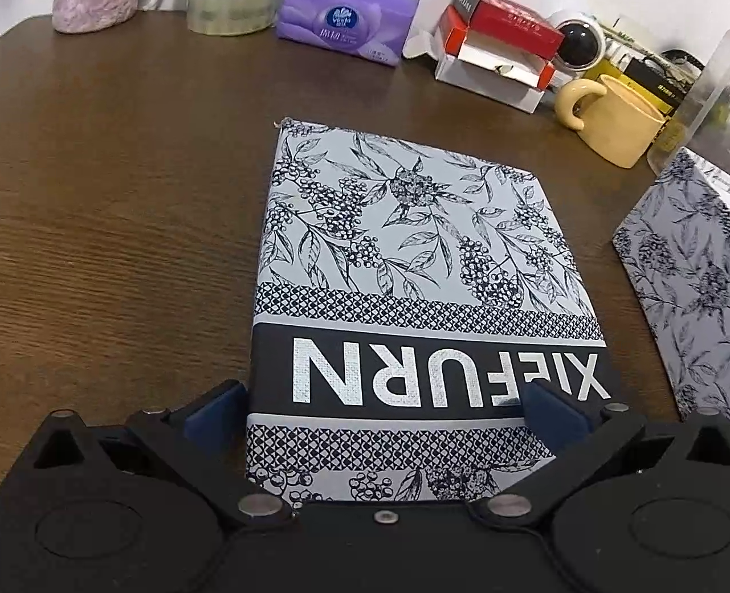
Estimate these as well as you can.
Q1. I need the actual distance from the counter at (90, 189) to the floral XIEFURN box at (410, 269), not the on-screen one. I need it in meters.
A1. 0.190 m

Q2. What is the distance between the camera and the point at (122, 162)? I need it in meters.
A2. 0.222 m

Q3. How far is the point at (106, 159) from where the picture was taken? I need it in meters.
A3. 0.220 m

Q4. Which has the larger depth value, the counter at (90, 189) or the point at (284, 445)?
A4. The counter at (90, 189)

